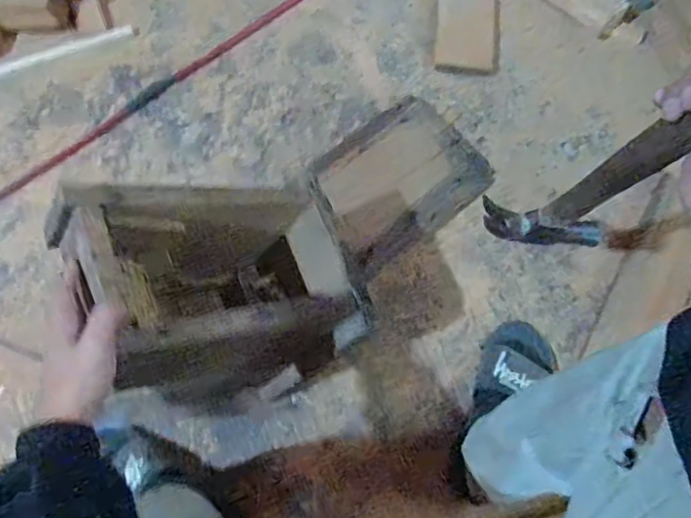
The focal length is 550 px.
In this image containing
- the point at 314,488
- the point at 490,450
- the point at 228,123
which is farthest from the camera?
the point at 228,123

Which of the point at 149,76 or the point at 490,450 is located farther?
the point at 149,76

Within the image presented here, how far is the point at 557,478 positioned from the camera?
52.4cm

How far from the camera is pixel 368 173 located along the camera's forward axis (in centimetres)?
85.7

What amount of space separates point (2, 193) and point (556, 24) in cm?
98.3

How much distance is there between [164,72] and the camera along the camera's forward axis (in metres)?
0.965

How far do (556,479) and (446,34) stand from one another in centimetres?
75.9

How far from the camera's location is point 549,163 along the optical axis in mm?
935

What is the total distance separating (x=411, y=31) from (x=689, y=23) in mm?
451

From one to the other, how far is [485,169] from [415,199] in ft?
0.468

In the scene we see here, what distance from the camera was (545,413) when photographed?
1.767 ft

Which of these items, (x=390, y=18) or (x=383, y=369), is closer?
(x=383, y=369)

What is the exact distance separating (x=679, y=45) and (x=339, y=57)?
0.577 meters

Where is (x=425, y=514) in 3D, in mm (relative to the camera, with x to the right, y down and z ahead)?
(104, 332, 725)

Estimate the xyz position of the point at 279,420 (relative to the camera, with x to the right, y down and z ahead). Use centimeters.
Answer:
(-9.1, 22.3, 76.8)

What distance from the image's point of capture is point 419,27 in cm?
98.6

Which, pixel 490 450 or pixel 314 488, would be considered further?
pixel 314 488

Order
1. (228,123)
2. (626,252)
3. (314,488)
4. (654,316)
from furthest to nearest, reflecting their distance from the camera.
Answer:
1. (228,123)
2. (626,252)
3. (314,488)
4. (654,316)

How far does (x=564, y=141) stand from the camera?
0.933 metres

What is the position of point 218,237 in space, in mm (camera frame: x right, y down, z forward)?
(-157, -27, 679)

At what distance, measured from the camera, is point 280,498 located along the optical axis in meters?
0.743

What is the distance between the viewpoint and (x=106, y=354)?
408 millimetres

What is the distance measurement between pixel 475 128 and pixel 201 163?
1.514ft
